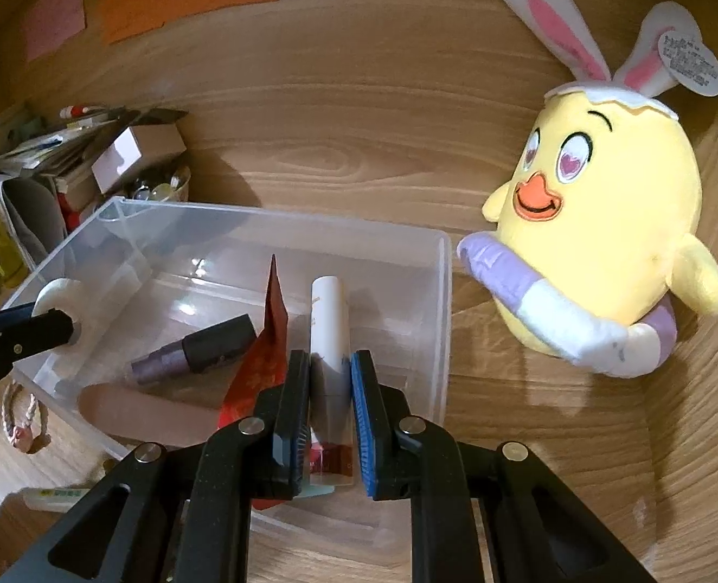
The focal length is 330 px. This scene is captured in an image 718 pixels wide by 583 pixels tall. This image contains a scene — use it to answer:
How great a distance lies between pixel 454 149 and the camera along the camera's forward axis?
0.847ft

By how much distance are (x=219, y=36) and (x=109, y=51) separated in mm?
149

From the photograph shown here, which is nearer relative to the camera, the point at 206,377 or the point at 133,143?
the point at 206,377

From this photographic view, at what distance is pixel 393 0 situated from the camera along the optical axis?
179mm

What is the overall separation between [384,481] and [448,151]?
262 mm

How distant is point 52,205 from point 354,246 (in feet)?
1.01

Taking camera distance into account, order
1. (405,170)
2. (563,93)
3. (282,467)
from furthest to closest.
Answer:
(405,170), (563,93), (282,467)

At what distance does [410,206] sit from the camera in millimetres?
304

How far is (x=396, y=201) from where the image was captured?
0.30m

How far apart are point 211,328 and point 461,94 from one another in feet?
0.82

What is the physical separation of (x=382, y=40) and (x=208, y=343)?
9.82 inches

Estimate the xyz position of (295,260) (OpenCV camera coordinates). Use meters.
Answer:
(-0.042, -0.020, 0.216)

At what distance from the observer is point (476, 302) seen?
0.25m

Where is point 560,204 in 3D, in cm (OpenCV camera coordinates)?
(10.6, -4.4, 14.8)

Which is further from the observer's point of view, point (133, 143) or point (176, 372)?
point (133, 143)

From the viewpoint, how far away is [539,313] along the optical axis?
0.14 m

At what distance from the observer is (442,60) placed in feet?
0.68

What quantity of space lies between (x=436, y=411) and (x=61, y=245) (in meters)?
0.26

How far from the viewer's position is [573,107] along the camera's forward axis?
0.14 metres

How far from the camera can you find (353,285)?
223 millimetres

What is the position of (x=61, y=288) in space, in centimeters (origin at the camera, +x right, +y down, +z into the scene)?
(-18.4, 0.0, 14.8)

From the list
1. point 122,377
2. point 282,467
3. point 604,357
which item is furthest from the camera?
point 122,377

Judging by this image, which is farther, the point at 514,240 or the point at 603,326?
the point at 514,240
